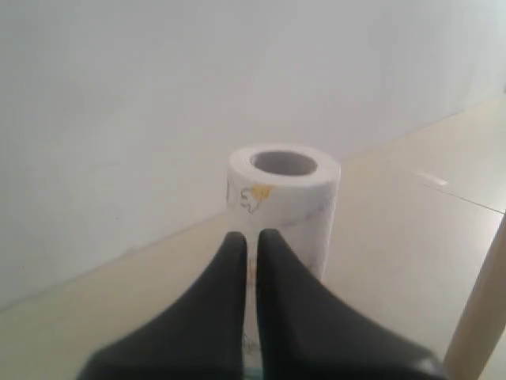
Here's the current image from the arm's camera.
**How far do I need to slide sideways to line up with the roll seen at <296, 191>?
(a) right by 2.7 centimetres (b) left by 2.7 centimetres**
(a) right by 2.7 centimetres

**tcp to the roll seen at <296, 191> along the approach axis, how far
(a) 12.3 centimetres (b) 5.6 centimetres**
(a) 12.3 centimetres

